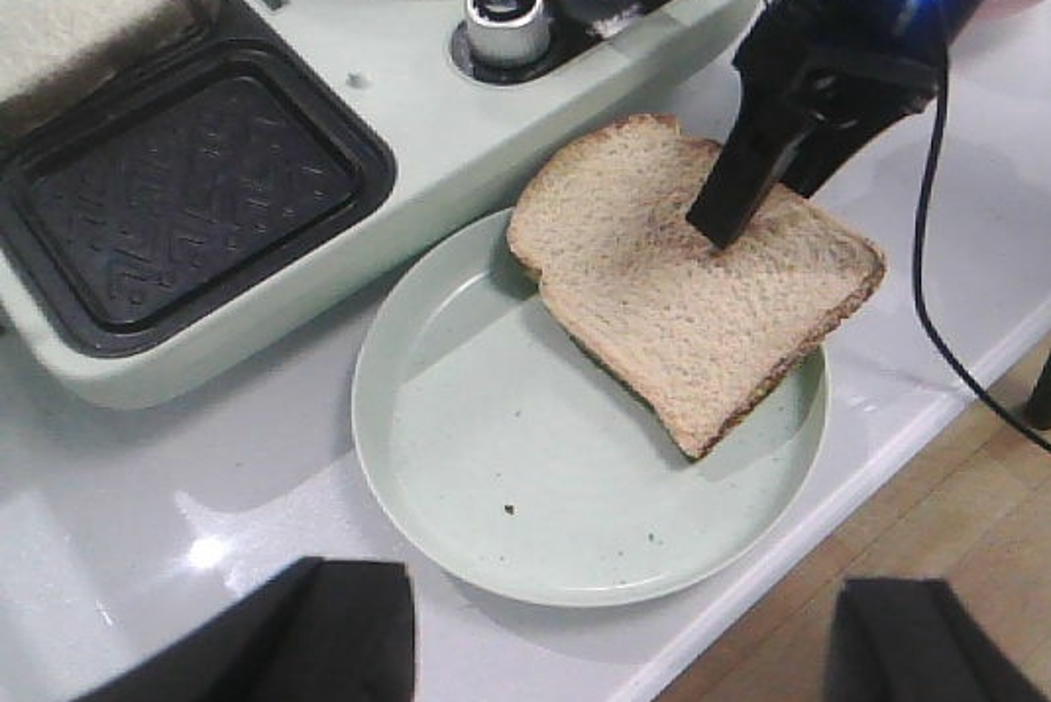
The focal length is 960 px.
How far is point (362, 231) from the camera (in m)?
0.368
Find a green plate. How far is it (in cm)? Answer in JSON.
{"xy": [507, 457], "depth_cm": 37.8}
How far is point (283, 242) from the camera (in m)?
0.365
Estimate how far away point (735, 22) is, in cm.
43.8
